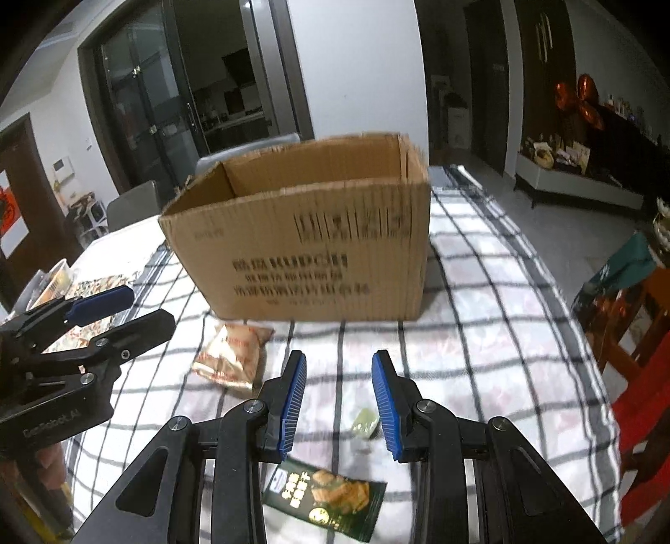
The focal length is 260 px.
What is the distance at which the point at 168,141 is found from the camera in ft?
4.032

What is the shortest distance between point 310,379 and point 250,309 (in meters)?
0.101

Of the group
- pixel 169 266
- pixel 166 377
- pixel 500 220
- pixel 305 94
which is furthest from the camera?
pixel 305 94

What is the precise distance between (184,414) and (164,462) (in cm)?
21.6

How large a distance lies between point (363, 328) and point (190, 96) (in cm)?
167.3

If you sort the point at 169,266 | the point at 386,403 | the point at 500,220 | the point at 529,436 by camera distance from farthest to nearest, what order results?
the point at 169,266 → the point at 500,220 → the point at 529,436 → the point at 386,403

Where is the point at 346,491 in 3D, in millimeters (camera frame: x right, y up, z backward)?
(5, -147, -144)

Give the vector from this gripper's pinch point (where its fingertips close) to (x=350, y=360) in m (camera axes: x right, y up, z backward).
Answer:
(0.010, -0.031, -0.107)

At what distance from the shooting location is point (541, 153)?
1374 mm

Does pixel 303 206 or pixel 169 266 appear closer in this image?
pixel 303 206

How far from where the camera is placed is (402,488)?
0.482 ft

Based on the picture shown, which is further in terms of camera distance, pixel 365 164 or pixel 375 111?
pixel 375 111

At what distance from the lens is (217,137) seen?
2773mm

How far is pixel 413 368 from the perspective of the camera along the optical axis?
0.220 m

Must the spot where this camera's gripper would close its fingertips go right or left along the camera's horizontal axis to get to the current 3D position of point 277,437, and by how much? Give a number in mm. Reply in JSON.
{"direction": "left", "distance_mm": 19}

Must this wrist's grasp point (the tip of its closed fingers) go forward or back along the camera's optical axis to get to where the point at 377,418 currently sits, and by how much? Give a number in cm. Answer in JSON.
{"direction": "forward", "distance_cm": 5.8}

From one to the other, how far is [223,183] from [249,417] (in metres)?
0.312

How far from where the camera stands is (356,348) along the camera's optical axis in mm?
245

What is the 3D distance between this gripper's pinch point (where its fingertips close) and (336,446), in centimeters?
10.5

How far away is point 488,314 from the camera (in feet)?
0.797

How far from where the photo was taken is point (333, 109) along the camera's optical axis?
1069 millimetres

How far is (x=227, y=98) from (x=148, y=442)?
159.54 inches

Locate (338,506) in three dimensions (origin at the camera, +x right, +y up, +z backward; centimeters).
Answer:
(0.0, -15.6, -13.6)

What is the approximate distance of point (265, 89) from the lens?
45.74 inches

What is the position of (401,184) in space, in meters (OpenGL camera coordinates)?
(0.039, 0.065, -0.150)

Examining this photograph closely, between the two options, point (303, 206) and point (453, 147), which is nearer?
point (303, 206)

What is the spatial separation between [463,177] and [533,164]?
5.894 ft
